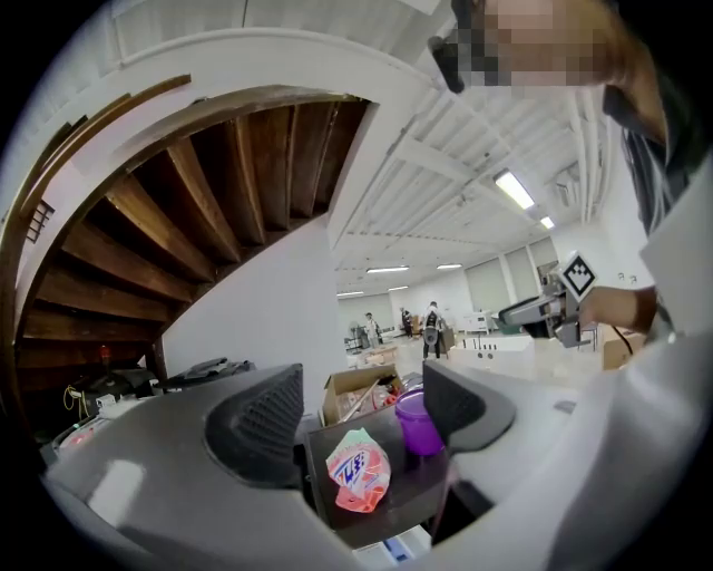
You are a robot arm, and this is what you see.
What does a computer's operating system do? It manages the computer's hardware and lets other programs run on it.
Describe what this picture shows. A fisheye view past two dark gripper fingers shows a pink and white package, a purple container and a cardboard box, with wooden stairs on the left and people in a bright room behind.
Can you tell how far the surface at [214, 233] is from the camera (metres)? Around 0.82 metres.
Is the spot located at [417, 421] out past 0.2 metres from the camera? Yes.
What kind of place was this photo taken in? A large white indoor workspace
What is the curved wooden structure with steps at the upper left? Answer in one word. Staircase
